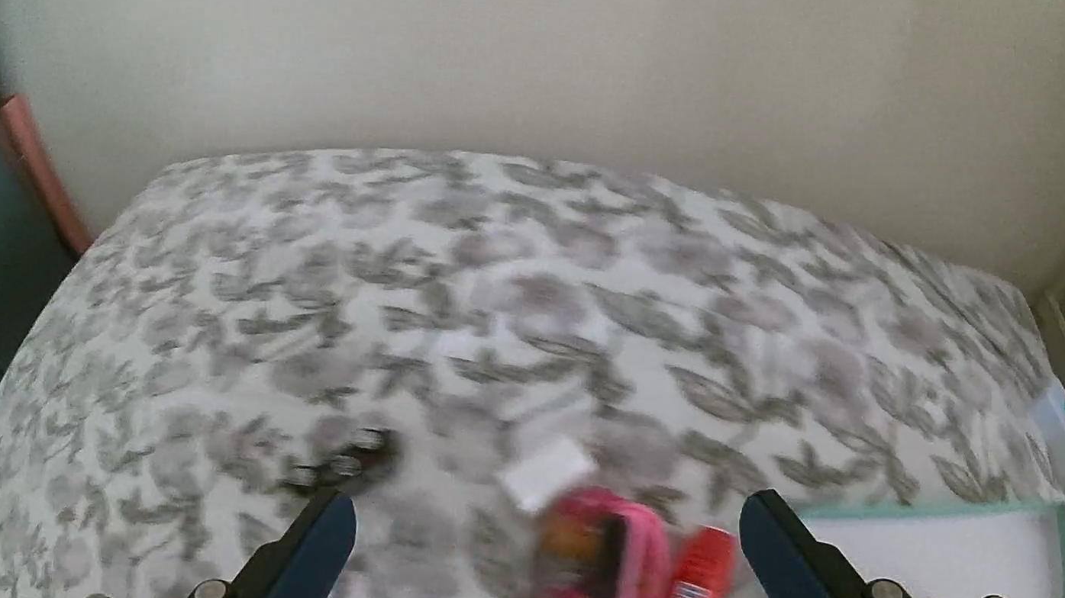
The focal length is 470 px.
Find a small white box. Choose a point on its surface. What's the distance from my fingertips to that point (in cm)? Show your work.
Where the fingertips would meet: pixel (544, 483), depth ≈ 13.1 cm
Small white box: pixel (547, 471), depth ≈ 22.3 cm
Forward = object depth - fingertip depth = 22.3 - 13.1 = 9.2 cm
Right of the fingertips ≈ 0.2 cm
Down from the fingertips ≈ 1.8 cm
Total distance = sqrt(forward^2 + right^2 + down^2) = sqrt(9.2^2 + 0.2^2 + 1.8^2) = 9.4 cm
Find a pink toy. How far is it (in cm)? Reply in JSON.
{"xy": [608, 570], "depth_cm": 19.2}
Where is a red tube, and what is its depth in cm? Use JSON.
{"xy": [700, 573], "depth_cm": 20.9}
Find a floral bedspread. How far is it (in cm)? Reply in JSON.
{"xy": [471, 265], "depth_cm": 35.9}
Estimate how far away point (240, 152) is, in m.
0.548
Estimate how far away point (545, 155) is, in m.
0.471
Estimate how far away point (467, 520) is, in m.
0.248
